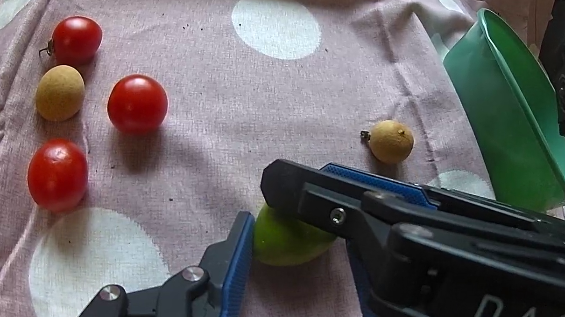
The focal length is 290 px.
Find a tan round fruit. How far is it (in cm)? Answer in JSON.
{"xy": [390, 141], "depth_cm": 15.7}
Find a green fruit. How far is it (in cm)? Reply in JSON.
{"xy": [283, 240], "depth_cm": 10.4}
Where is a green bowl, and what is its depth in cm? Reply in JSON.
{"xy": [506, 95], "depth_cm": 15.0}
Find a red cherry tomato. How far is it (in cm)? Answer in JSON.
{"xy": [138, 101], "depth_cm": 10.6}
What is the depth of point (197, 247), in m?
0.113
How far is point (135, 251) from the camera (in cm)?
10.1
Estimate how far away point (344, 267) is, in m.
0.136
